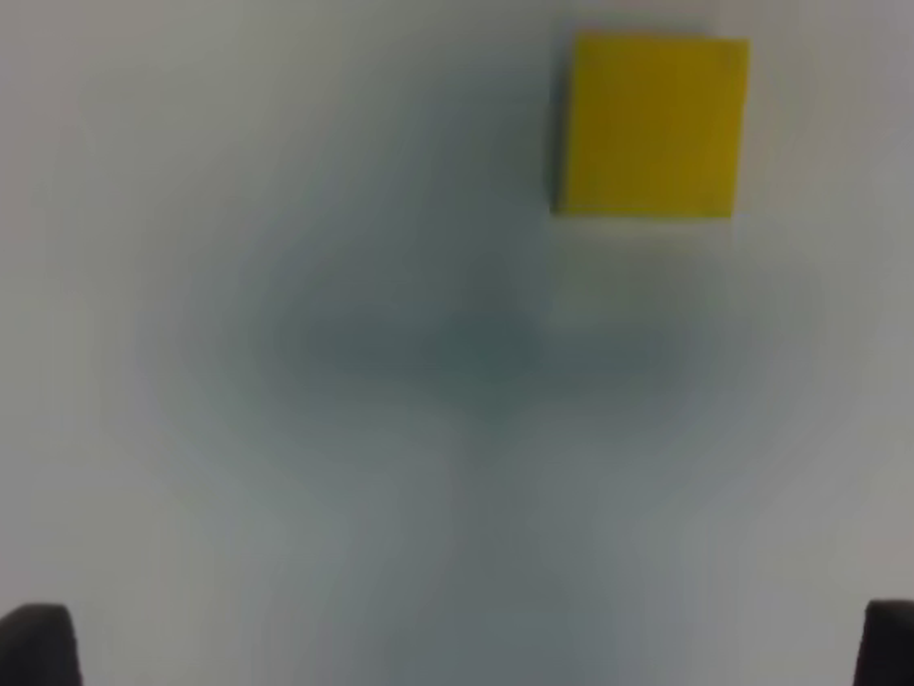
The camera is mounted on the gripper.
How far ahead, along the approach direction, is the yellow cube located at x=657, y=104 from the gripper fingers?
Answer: 5.9 inches
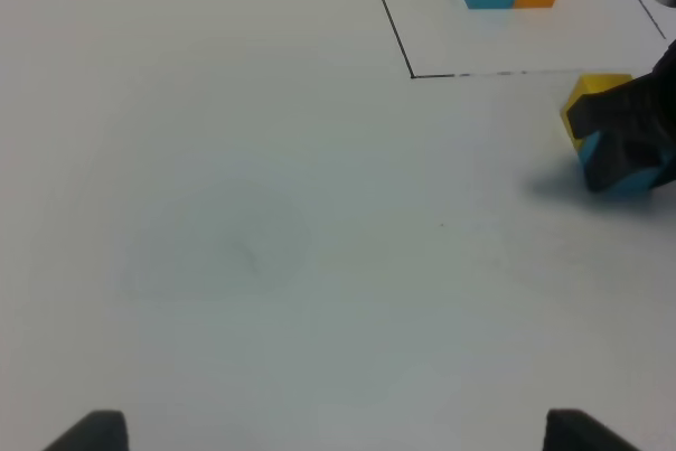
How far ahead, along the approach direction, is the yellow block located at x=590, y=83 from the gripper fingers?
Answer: 15.8 inches
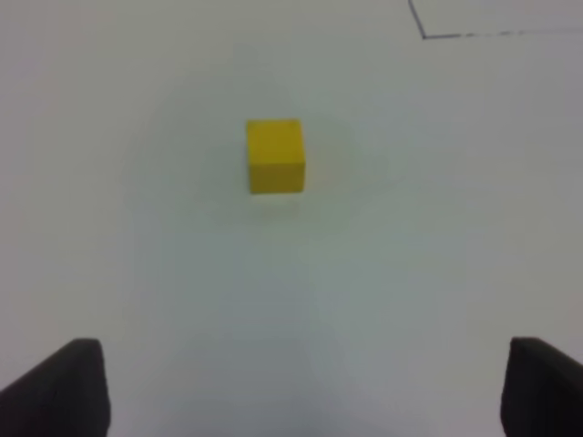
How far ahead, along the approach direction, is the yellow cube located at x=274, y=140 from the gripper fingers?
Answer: 10.4 inches
